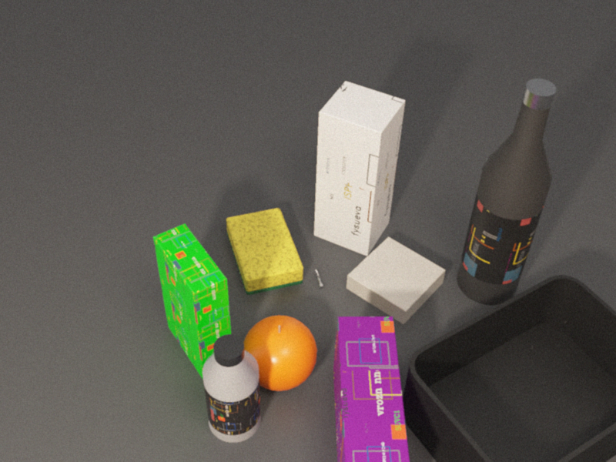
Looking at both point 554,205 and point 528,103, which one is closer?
point 528,103

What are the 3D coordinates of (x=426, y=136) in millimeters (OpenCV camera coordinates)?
(181, -144, 1226)

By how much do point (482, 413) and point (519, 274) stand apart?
0.184 meters

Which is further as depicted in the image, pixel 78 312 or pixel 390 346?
pixel 78 312

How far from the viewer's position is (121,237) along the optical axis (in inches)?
41.94

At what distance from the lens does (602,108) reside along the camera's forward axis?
4.220ft

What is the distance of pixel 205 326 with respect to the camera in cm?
84.5

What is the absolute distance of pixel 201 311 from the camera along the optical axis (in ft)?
2.706

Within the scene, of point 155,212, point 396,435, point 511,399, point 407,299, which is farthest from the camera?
point 155,212

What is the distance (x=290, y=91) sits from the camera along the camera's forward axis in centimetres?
129.9

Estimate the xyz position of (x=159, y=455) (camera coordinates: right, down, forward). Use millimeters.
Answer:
(-157, 236, 848)

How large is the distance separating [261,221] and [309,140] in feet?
0.706

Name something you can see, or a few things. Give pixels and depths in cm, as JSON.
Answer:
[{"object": "sponge", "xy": [264, 251], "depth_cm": 101.3}]

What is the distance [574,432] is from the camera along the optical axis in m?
0.875

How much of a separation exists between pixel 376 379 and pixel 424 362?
0.275 ft

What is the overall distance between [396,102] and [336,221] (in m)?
0.180

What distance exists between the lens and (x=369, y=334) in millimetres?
840

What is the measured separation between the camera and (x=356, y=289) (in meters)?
0.998
